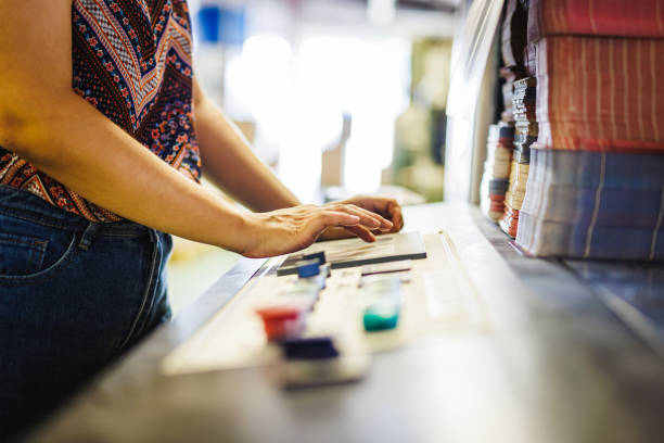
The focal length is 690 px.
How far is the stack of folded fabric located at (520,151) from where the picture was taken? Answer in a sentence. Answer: The stack of folded fabric located at (520,151) sits 100.9 centimetres from the camera.
